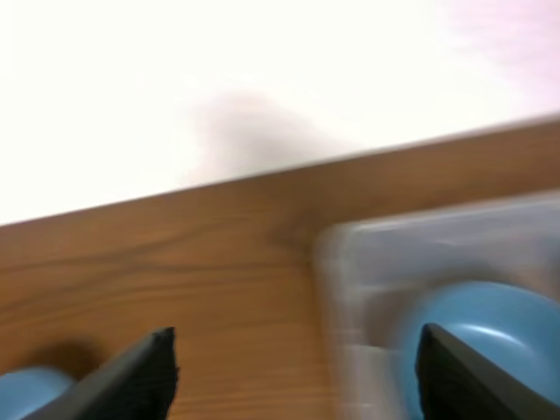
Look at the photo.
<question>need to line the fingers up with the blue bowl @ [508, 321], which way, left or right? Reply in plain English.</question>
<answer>Relative to my fingers, the blue bowl @ [508, 321] is on my right.</answer>
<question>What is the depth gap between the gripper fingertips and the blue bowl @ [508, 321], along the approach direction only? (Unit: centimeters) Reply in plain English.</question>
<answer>Looking down the gripper's axis, the fingertips are behind the blue bowl @ [508, 321] by 20.7 centimeters.</answer>
